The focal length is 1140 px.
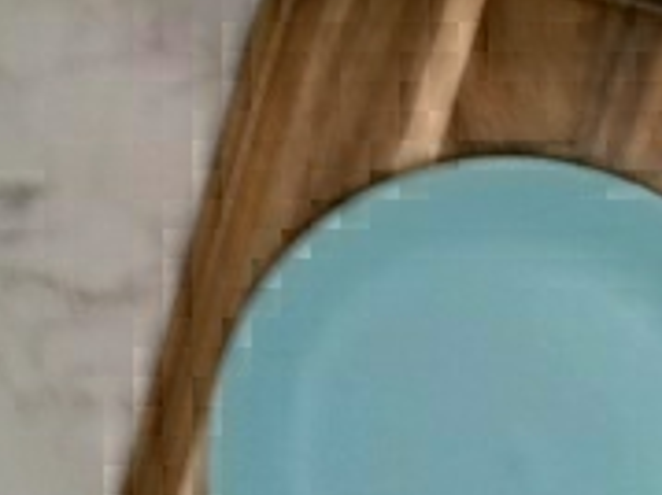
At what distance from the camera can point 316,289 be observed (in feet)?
1.537

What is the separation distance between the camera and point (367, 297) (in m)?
0.470

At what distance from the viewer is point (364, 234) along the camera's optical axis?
0.462m

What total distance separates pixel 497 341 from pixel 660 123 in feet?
0.361

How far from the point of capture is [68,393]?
527 millimetres

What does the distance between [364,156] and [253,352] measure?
9.3 cm

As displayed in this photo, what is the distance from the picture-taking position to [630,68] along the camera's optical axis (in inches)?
17.77

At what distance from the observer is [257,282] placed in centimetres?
49.0

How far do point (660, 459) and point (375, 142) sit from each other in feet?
0.571

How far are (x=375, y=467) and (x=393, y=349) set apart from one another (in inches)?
1.99

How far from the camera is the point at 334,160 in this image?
479 mm

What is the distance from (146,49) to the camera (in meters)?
0.506

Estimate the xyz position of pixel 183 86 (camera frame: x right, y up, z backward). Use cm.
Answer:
(-6.5, 7.1, -50.4)

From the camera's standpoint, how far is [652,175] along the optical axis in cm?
45.4

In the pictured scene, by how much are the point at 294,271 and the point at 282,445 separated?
0.075 m

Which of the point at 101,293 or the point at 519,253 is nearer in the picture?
the point at 519,253

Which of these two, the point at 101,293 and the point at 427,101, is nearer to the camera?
the point at 427,101

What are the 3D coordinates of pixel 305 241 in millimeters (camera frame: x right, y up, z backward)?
(-10, 2, -463)

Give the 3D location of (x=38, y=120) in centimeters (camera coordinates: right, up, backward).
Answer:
(-13.0, 5.7, -51.9)

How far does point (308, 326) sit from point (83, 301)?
113 mm

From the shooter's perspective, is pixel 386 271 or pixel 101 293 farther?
pixel 101 293
